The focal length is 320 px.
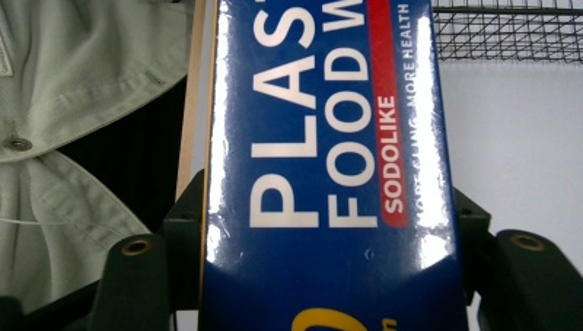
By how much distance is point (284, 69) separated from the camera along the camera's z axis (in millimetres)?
78

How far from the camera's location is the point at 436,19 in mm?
283

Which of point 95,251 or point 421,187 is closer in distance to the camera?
point 421,187

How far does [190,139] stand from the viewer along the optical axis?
27.5 cm

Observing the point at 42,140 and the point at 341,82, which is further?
the point at 42,140

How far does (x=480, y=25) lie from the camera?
28.4 centimetres

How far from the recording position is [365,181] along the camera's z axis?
0.235ft

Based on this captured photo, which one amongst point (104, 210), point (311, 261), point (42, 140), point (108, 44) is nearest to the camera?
point (311, 261)

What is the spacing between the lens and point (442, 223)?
2.74 inches

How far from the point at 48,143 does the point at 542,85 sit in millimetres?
420

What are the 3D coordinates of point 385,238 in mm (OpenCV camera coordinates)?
(20, 16, 69)

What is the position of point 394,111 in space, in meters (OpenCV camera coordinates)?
(0.024, -0.013, 0.075)

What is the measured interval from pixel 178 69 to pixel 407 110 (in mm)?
307

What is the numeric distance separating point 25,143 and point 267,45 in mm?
268

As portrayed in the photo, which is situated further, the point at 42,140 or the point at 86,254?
the point at 86,254

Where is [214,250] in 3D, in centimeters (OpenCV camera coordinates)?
(-1.7, 1.9, 7.0)

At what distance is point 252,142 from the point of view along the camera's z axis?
0.075 meters

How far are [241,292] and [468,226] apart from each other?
54 millimetres

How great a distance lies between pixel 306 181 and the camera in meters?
0.072

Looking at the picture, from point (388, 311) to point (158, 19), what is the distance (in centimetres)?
38.3

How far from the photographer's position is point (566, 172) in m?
0.266

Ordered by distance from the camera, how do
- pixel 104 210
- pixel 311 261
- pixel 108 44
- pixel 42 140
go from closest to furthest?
pixel 311 261
pixel 42 140
pixel 104 210
pixel 108 44

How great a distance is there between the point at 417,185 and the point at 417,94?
0.022 m
